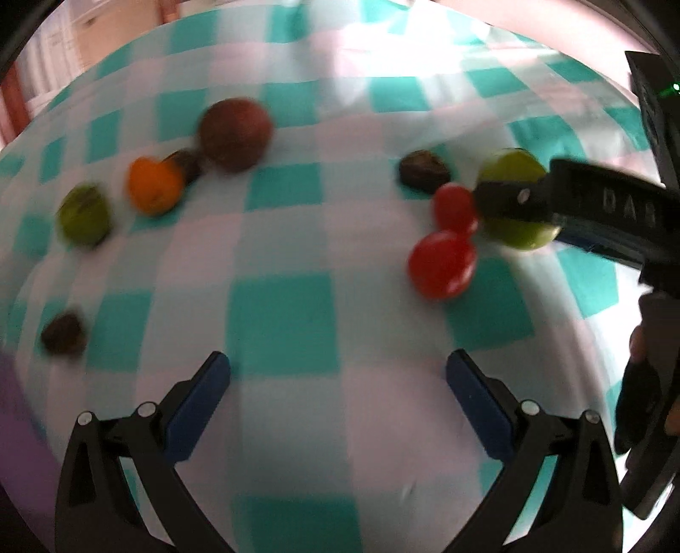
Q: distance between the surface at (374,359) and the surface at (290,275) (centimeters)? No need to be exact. 6 centimeters
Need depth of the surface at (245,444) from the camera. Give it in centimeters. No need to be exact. 9 centimeters
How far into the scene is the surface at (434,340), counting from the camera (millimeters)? 121 millimeters
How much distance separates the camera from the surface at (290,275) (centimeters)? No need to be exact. 14 centimeters
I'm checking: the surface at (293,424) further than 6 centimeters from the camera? Yes
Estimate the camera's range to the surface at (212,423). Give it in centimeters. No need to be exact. 10 centimeters
